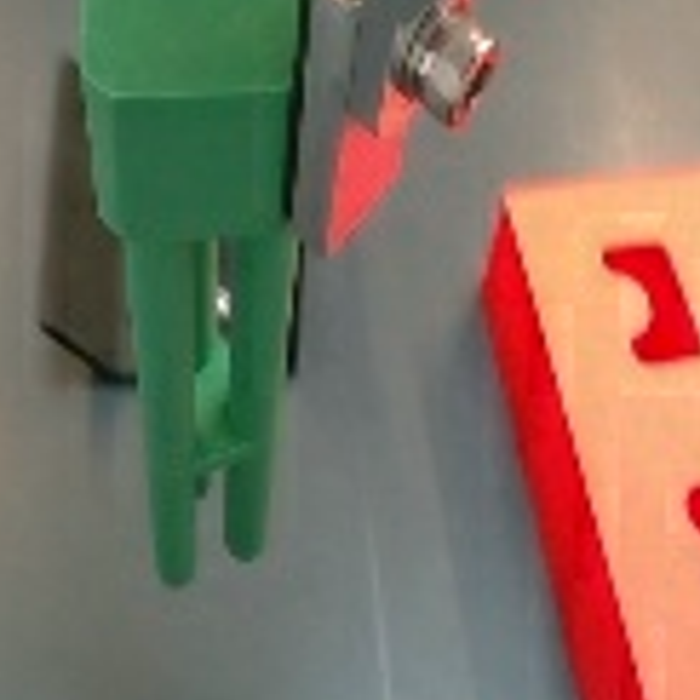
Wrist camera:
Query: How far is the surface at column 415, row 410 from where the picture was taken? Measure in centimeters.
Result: approx. 38.8 cm
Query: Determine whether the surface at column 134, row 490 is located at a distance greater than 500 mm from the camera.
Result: nope
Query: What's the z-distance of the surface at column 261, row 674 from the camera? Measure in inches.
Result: approx. 13.1 in
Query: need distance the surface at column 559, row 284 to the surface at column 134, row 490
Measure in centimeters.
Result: approx. 17.7 cm
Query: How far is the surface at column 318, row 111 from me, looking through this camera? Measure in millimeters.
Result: approx. 126 mm
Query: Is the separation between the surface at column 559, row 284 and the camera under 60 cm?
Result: yep
